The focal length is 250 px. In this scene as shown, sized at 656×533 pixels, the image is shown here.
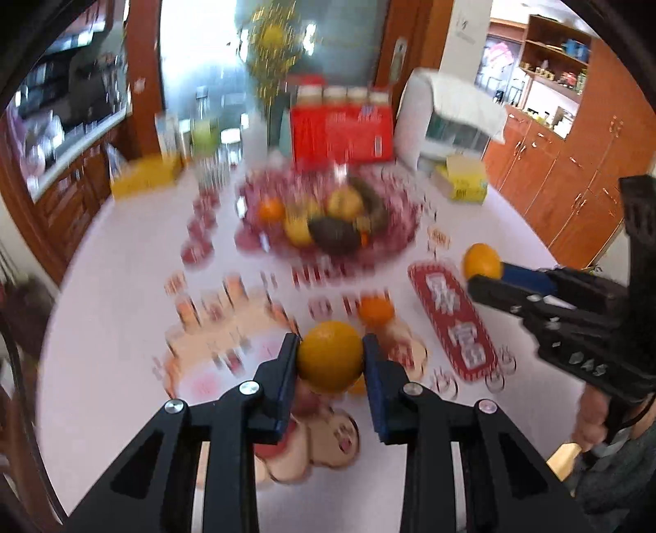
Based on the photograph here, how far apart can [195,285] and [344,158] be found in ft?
1.42

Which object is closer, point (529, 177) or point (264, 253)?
point (264, 253)

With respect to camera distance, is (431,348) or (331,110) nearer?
(431,348)

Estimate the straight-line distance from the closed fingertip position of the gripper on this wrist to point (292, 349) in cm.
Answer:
2.9

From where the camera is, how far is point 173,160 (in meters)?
0.47

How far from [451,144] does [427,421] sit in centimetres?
68.8

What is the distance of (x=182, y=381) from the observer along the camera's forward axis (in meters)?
0.24

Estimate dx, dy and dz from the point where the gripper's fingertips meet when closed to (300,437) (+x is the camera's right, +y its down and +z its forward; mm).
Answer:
(-26, 131, 94)

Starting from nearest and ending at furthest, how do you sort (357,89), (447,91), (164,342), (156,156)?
(164,342)
(447,91)
(357,89)
(156,156)

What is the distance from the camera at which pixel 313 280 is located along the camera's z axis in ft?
1.17

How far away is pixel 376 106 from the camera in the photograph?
0.51m

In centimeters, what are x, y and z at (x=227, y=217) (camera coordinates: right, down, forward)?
(-17.9, -10.9, 42.2)

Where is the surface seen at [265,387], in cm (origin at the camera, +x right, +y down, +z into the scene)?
(-2.1, 3.8, 8.1)

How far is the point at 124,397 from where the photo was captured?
20.8 centimetres

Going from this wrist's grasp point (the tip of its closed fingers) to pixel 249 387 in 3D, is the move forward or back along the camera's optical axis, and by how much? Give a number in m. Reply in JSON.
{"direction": "back", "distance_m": 0.054}

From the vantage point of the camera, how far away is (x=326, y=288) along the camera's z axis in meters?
0.35

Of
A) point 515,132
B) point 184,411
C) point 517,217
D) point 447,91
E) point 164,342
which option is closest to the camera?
point 184,411

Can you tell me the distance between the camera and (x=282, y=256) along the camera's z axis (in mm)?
378

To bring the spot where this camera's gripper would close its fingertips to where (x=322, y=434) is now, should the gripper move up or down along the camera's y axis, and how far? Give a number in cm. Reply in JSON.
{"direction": "down", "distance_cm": 12.9}

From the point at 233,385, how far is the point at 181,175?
20.58 inches

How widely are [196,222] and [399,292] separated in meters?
0.37

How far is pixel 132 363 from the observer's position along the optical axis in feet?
0.78

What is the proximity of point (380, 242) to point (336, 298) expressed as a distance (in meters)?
0.10

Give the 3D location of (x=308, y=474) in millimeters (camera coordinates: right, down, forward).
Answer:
(-18, 199, 198)

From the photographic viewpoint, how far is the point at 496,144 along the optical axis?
1.63 meters

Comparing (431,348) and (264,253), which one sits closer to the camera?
(431,348)

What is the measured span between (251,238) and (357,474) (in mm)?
364
